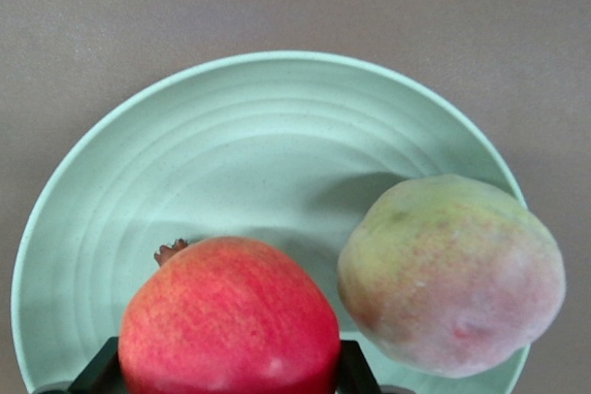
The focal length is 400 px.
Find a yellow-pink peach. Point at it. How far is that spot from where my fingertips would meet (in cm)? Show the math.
Where the fingertips would meet: at (237, 352), depth ≈ 16.4 cm
Yellow-pink peach: at (452, 272), depth ≈ 13.2 cm
Ahead = object depth - fingertip depth = 13.2 - 16.4 = -3.2 cm
Right of the fingertips ≈ 7.4 cm
Down from the fingertips ≈ -3.8 cm
Straight-line distance = √(ahead² + right² + down²) = √((-3.2)² + 7.4² + (-3.8)²) = 8.9 cm
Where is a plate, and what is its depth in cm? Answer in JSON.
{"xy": [241, 133], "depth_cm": 17.2}
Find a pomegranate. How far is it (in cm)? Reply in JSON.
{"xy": [231, 334], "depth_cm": 12.0}
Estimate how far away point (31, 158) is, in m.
0.175
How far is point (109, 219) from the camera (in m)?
0.173
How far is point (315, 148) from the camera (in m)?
0.177
